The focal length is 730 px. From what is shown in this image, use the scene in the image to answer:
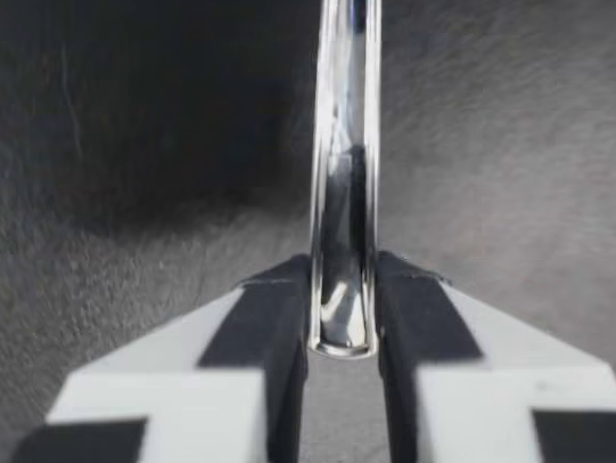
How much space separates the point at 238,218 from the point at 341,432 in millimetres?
76

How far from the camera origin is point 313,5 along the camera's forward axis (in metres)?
0.190

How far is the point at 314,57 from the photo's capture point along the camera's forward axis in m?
0.193

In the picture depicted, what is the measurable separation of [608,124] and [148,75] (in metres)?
0.131

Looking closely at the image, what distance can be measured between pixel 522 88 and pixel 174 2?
97 mm

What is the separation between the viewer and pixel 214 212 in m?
0.202

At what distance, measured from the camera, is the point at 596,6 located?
0.199m

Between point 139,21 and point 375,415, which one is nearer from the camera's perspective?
point 139,21

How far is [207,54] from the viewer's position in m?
0.190

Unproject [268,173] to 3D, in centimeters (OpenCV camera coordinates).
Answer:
(-1.1, -1.6, 20.0)

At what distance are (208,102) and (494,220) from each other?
89mm

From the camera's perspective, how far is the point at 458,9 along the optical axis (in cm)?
19.5

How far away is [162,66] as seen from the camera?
19.0cm

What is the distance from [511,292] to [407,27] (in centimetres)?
8.6

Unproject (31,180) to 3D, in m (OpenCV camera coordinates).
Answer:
(-0.072, -0.013, 0.194)

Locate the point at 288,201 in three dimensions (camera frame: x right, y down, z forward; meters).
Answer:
(-0.005, -0.008, 0.203)

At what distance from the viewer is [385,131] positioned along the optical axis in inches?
7.93

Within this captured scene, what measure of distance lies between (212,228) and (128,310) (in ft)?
0.109

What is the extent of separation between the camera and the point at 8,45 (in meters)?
0.185
